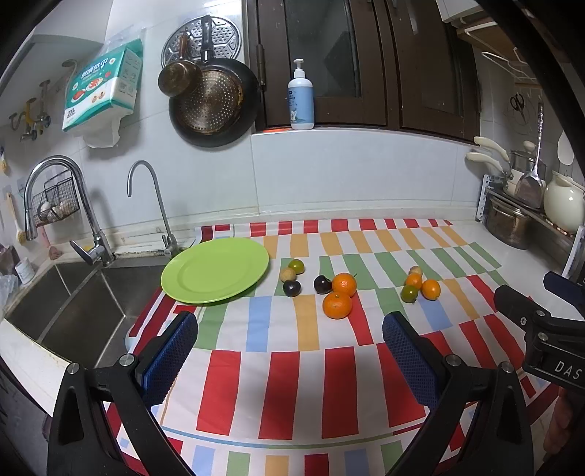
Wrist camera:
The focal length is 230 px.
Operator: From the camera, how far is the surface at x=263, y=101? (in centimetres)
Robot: The depth is 49.3cm.
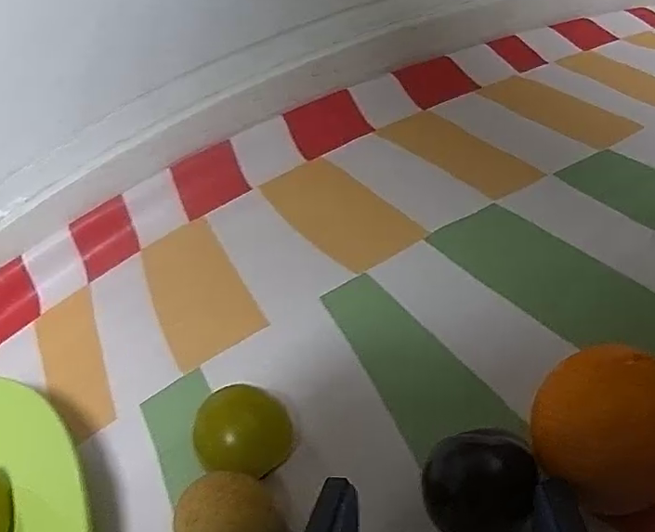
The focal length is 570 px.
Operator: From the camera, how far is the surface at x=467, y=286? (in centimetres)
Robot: The depth is 19.6cm.
